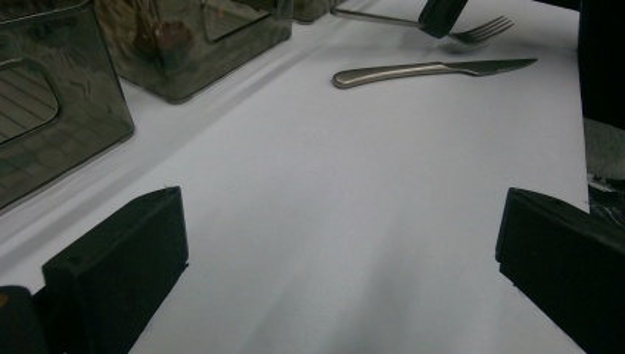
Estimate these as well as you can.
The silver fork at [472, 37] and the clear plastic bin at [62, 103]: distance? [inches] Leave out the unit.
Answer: 14.3
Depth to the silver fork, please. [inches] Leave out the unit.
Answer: 13.4
